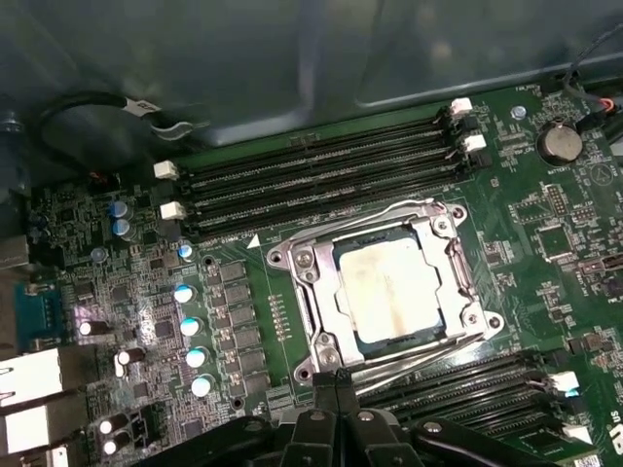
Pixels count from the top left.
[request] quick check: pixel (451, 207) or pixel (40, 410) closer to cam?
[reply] pixel (40, 410)
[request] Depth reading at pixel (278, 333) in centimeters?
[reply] approximately 17.9 cm
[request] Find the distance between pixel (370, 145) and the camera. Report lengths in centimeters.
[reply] approximately 20.1 cm
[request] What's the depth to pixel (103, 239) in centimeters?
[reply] approximately 18.5 cm
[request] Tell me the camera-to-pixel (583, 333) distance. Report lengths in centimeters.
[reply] approximately 18.6 cm
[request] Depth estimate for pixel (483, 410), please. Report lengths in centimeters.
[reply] approximately 17.3 cm
